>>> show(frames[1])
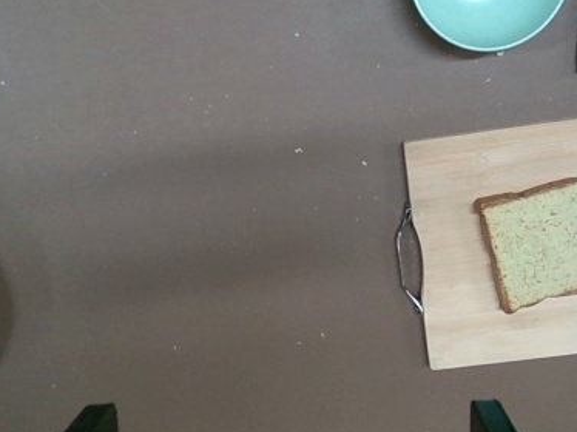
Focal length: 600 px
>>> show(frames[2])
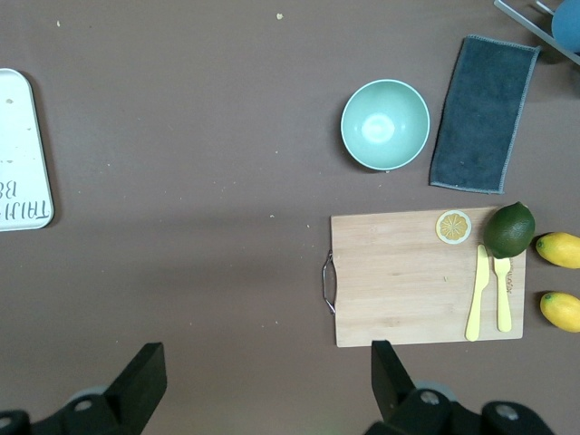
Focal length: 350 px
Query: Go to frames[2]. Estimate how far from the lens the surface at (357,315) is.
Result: I'd say 61.7 centimetres.
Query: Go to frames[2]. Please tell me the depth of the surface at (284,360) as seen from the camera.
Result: Its depth is about 64.4 centimetres.
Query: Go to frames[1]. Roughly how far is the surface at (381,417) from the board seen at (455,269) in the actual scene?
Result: 18.5 centimetres
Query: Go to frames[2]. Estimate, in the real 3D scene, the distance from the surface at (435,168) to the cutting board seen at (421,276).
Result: Estimated: 18.7 centimetres.
